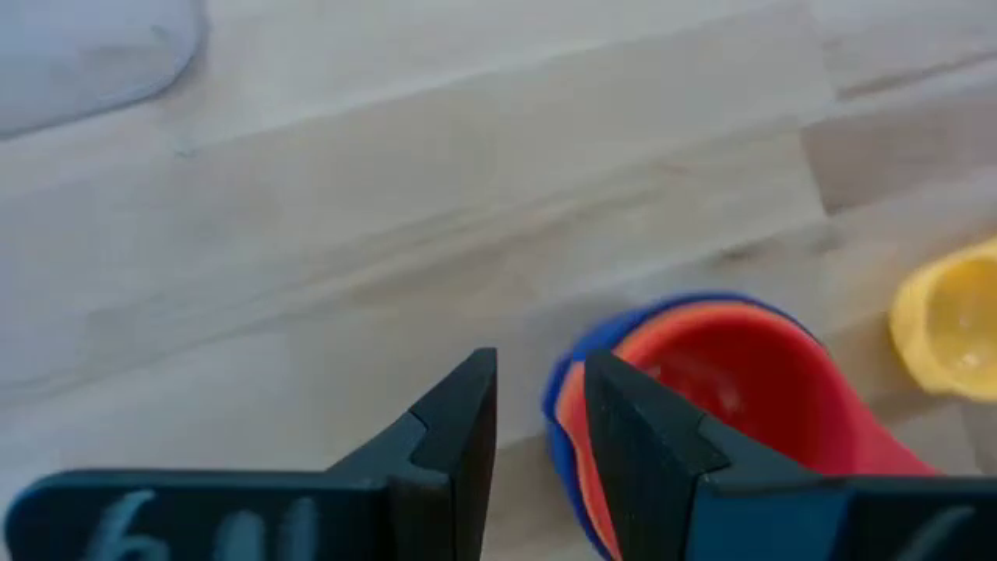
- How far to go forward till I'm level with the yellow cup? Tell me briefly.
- 85 millimeters or so.
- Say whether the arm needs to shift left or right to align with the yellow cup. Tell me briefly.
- Right for the yellow cup.
